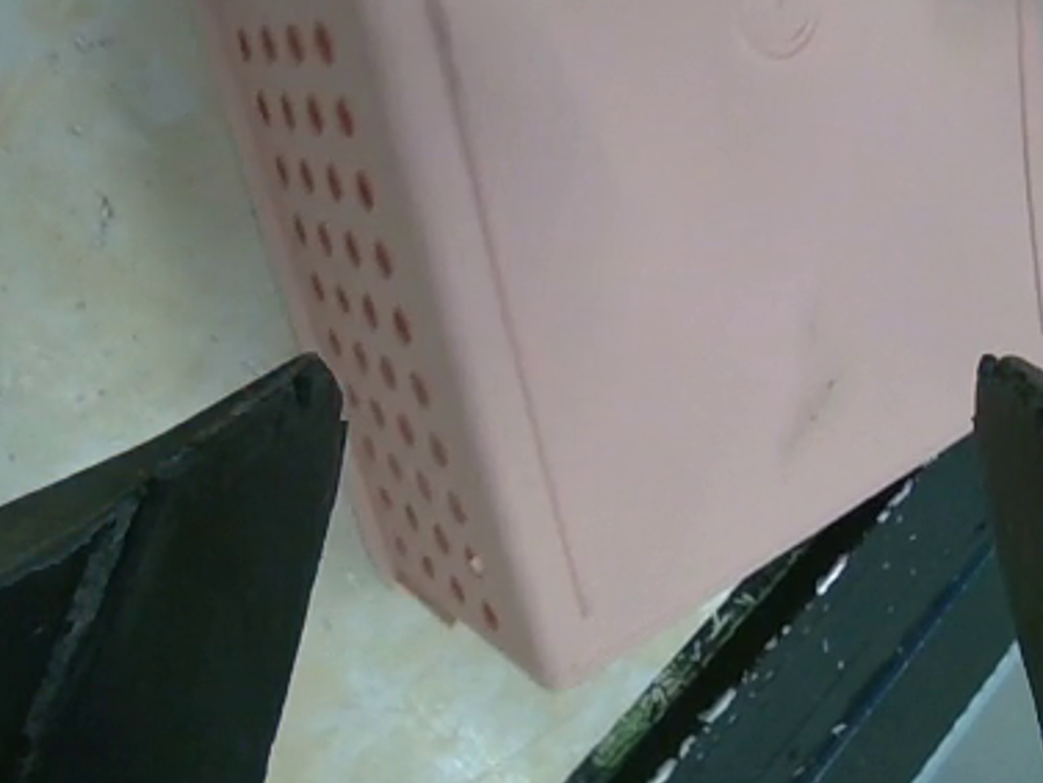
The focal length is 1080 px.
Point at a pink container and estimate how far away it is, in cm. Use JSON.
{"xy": [668, 53], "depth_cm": 22.3}
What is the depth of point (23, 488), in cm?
24.3
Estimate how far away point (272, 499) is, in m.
0.12
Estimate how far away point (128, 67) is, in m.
0.24
